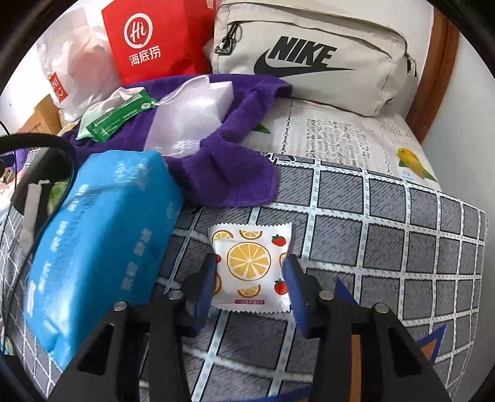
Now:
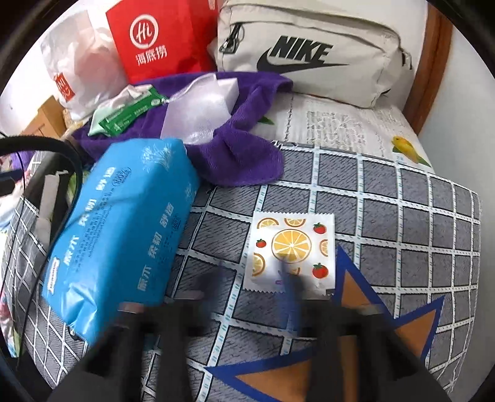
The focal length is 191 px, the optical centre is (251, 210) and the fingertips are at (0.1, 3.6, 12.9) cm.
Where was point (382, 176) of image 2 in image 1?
[391, 196]
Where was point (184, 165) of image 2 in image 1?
[164, 182]
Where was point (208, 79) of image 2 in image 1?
[200, 81]
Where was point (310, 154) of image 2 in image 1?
[309, 171]
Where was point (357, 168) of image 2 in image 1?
[363, 188]
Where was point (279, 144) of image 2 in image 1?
[275, 158]
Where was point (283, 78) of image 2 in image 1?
[282, 82]
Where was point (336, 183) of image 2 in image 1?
[338, 205]
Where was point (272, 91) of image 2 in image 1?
[269, 97]
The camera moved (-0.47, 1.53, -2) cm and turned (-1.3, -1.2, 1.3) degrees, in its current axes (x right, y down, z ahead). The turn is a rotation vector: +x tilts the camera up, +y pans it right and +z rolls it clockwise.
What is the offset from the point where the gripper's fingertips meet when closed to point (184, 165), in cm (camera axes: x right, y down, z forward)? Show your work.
Same point in image 1: (164, 182)
Lens distortion: too large to triangulate
Depth ≈ 14.0 cm
Right of the camera ≈ -5.2 cm
Down from the camera ≈ -3.5 cm
Offset = (right, down, depth) − fingertips = (-5.2, -3.5, 14.0) − (0.1, 3.6, 12.9) = (-5.3, -7.1, 1.1) cm
Would closing now pinch that exact spot? no
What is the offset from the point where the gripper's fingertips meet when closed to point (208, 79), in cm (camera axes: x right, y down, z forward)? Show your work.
Same point in image 1: (200, 81)
Lens distortion: too large to triangulate
Depth ≈ 20.7 cm
Right of the camera ≈ -5.8 cm
Down from the camera ≈ -17.6 cm
Offset = (right, down, depth) − fingertips = (-5.8, -17.6, 20.7) − (0.1, 3.6, 12.9) = (-5.9, -21.2, 7.8) cm
Would closing now pinch that exact spot? no
